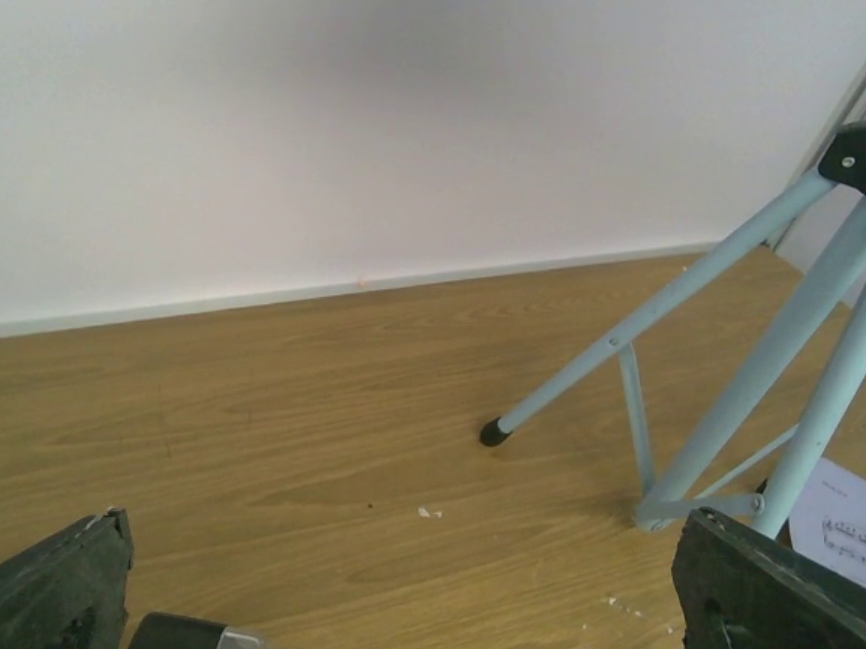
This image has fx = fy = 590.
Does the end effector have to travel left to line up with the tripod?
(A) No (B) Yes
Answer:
(A) No
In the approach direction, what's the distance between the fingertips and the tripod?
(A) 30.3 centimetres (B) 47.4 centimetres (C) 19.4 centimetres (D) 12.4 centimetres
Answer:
(C) 19.4 centimetres
